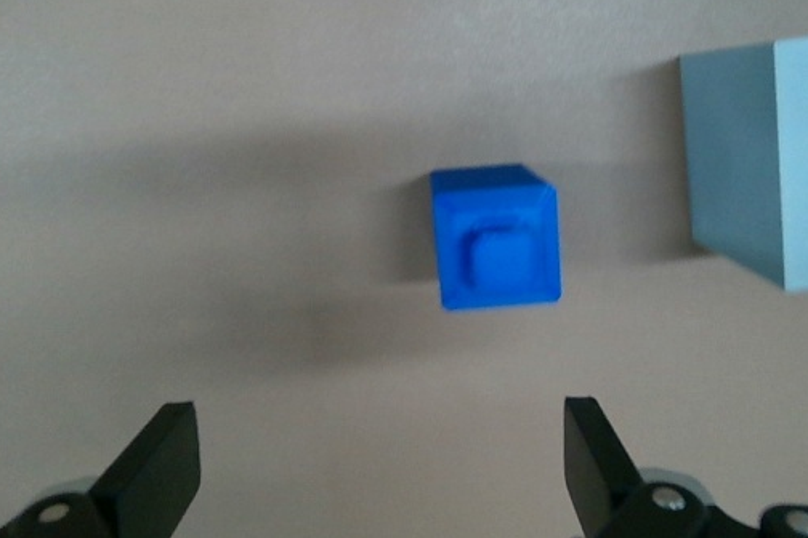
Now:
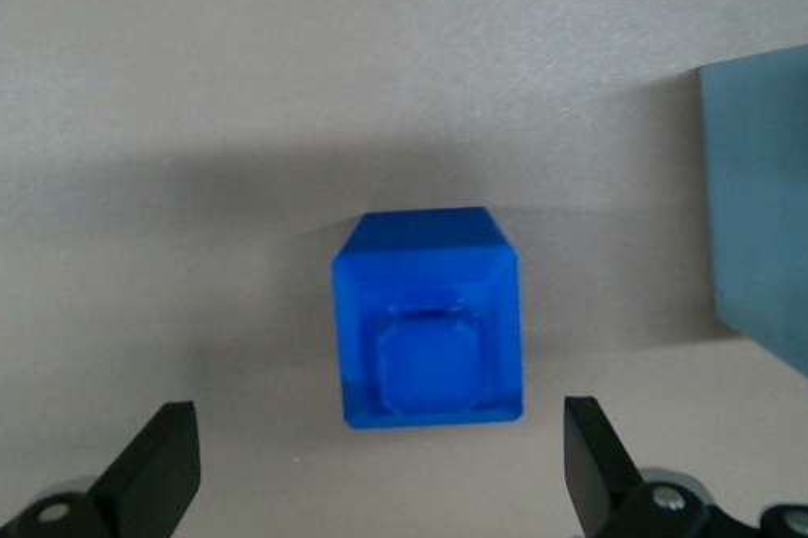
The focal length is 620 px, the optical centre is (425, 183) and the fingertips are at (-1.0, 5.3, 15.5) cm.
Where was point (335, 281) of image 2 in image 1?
[434, 212]
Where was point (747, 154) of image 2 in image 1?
[712, 121]
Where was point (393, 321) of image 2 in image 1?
[478, 235]
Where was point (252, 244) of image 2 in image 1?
[345, 196]
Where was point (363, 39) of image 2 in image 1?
[429, 40]
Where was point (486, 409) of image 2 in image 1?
[539, 292]
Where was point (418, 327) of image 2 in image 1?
[496, 239]
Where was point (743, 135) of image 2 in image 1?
[708, 107]
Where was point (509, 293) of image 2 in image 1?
[552, 217]
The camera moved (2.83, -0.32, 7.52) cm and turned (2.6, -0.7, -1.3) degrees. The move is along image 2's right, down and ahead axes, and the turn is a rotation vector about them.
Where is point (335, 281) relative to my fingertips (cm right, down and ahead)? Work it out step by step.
Same point in image 1: (434, 212)
Lens distortion: small
Without the rotation = (434, 212) rotated by (-2.6, 0.7, 1.3) degrees = (441, 241)
Disparity in x = 441 − 335 = 106 px
Pixels from centre = 441 − 425 = 16 px
Depth = (focal length × move right − pixels from centre × move ahead) / disparity = (620 × 2.83 − 16 × 7.52) / 106 = (1754.6 − 120.32) / 106 = 1634.28 / 106 = 15.4 cm
Right of the camera = (x − centre x) × depth / focal length = (335 − 425) × 15.4 / 620 = -2.2 cm
Down from the camera = (y − centre y) × depth / focal length = (281 − 183) × 15.4 / 620 = 2.4 cm
From the fingertips = (right, down, depth) − fingertips = (-2.2, 2.4, 15.4) − (-1.0, 5.3, 15.5) = (-1.2, -2.9, -0.1) cm
If I closed now, would that point be between the fingertips? no
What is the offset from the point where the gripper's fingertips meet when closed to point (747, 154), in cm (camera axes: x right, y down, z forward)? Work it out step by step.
Same point in image 1: (712, 121)
Lens distortion: small
Without the rotation = (712, 121) rotated by (-2.6, 0.7, 1.3) degrees = (721, 156)
Disparity in x = 721 − 747 = -26 px
Pixels from centre = 721 − 425 = 296 px
Depth = (focal length × move right − pixels from centre × move ahead) / disparity = (620 × 2.83 − 296 × 7.52) / (-26) = (1754.6 − 2225.92) / (-26) = -471.32 / (-26) = 18.1 cm
Right of the camera = (x − centre x) × depth / focal length = (747 − 425) × 18.1 / 620 = 9.4 cm
Down from the camera = (y − centre y) × depth / focal length = (154 − 183) × 18.1 / 620 = -0.8 cm
From the fingertips = (right, down, depth) − fingertips = (9.4, -0.8, 18.1) − (-1.0, 5.3, 15.5) = (10.4, -6.1, 2.6) cm
If I closed now, would that point be between the fingertips? no
